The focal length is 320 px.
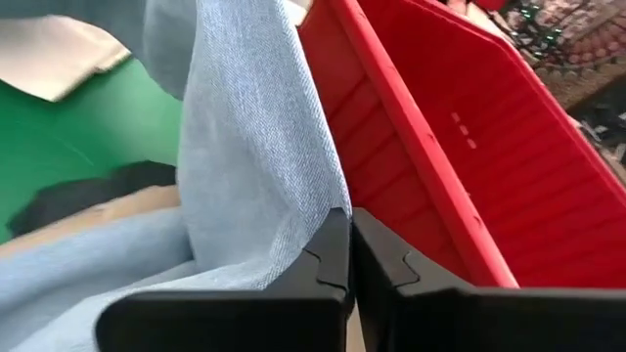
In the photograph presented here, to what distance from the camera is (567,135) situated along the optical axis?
0.470 metres

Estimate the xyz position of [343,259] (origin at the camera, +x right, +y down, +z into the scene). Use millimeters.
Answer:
(7, 18, 70)

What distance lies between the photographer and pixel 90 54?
0.323m

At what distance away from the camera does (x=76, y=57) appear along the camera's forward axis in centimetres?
31.3

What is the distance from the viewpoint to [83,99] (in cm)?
31.3

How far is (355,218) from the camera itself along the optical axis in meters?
0.095

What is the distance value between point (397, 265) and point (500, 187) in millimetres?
568

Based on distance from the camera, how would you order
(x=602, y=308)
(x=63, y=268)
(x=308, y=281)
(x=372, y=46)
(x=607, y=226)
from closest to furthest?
(x=602, y=308) < (x=308, y=281) < (x=63, y=268) < (x=372, y=46) < (x=607, y=226)

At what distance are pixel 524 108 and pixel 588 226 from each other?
202 millimetres

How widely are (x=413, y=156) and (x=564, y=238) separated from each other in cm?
41.0

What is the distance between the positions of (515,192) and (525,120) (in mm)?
119

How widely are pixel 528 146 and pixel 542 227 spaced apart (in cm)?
13.2

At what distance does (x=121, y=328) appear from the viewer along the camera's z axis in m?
0.035

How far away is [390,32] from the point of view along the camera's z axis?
43.2 cm

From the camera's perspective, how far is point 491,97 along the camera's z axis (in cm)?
55.6

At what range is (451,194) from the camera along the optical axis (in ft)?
0.665

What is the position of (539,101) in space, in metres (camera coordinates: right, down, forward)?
(0.360, -0.121, 0.499)

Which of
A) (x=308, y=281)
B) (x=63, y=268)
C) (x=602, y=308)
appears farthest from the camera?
(x=63, y=268)

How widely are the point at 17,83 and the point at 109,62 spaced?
9.3 centimetres

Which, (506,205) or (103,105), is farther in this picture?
(506,205)

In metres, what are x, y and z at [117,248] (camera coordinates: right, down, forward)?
(-0.119, 0.044, 0.190)

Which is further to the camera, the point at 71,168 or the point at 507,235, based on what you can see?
the point at 507,235
